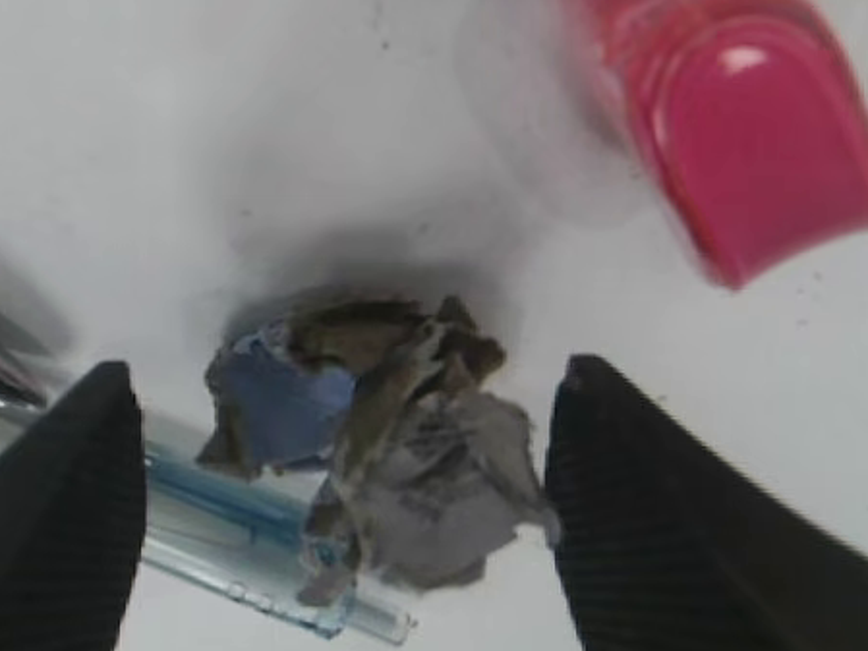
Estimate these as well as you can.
fingertips—the scrap @ (374,439) distance?
roughly 11 millimetres
how far is the pink sharpener @ (723,118) off the gripper centerline, left or right?
right by 33 millimetres
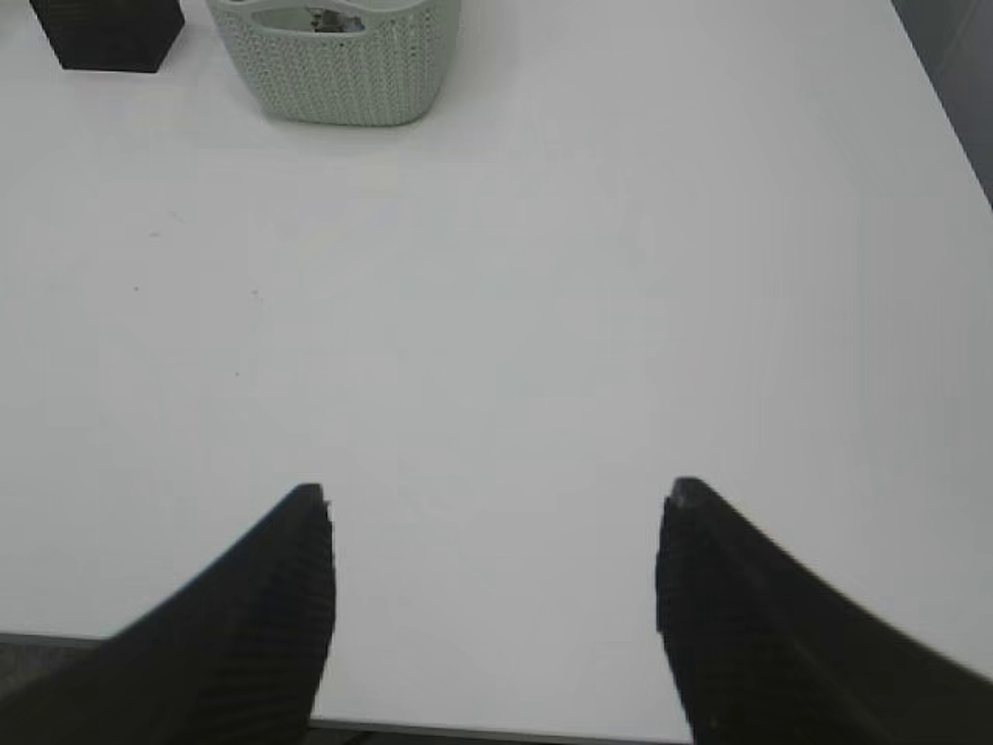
fingertips—the basket @ (343,70) distance?
roughly 418 millimetres
